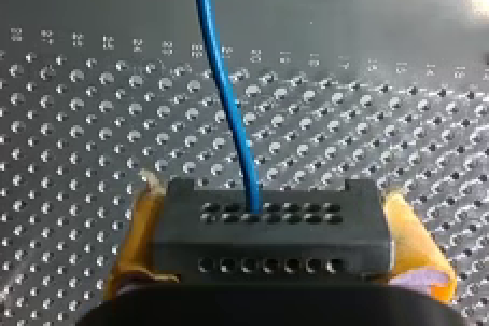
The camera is 43 cm above the table.
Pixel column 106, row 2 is 0 cm above the table.
